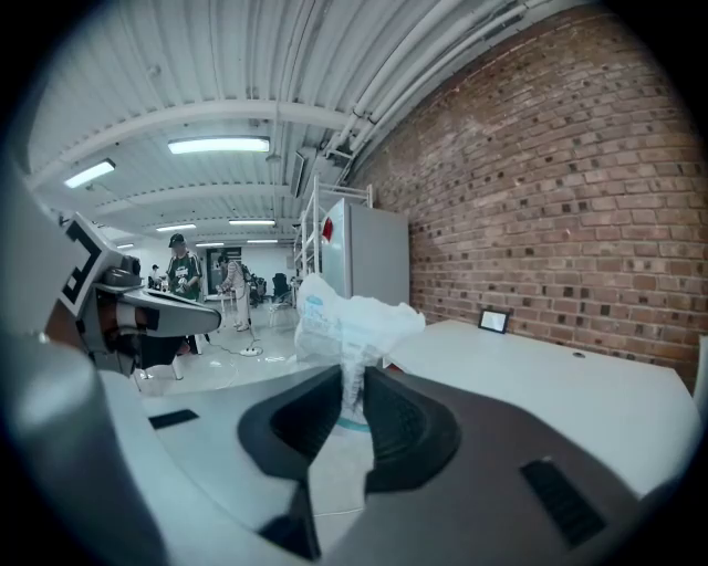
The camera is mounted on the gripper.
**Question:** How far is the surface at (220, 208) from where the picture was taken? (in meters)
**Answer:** The depth is 3.209 m.

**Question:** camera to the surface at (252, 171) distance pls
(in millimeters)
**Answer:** I'd estimate 2266 mm.

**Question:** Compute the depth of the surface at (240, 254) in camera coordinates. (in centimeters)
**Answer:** Looks like 407.8 cm.

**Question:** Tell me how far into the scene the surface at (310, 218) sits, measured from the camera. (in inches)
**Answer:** I'd say 83.1 in.

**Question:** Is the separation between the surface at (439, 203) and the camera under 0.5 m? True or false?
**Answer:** False.

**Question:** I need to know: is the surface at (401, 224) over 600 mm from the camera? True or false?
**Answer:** True.

